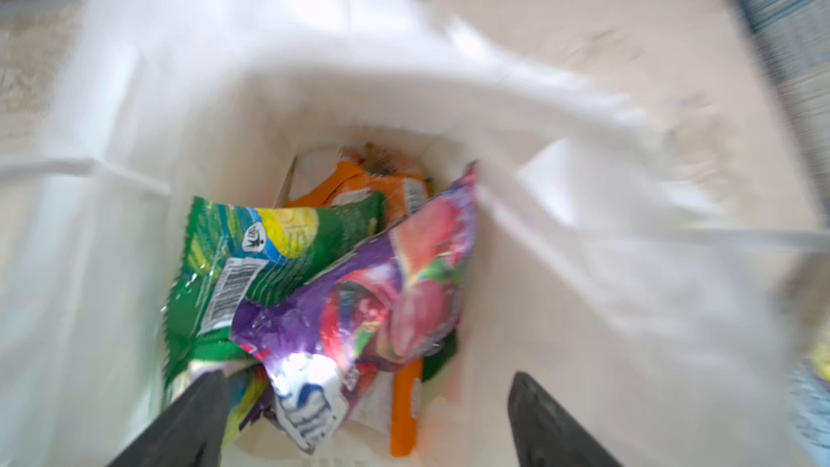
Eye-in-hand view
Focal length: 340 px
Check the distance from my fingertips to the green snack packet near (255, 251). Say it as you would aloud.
sixty-four millimetres
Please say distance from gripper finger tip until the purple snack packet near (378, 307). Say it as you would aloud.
fifty-nine millimetres
